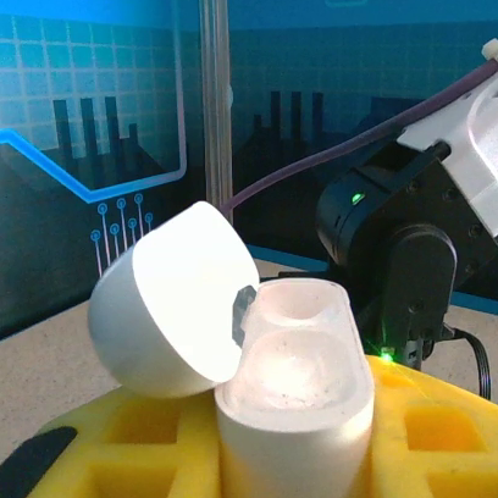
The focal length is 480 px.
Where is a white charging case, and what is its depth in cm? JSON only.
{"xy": [297, 404], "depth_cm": 6.1}
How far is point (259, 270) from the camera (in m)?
0.82
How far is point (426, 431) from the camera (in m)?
0.07
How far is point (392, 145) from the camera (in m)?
0.24
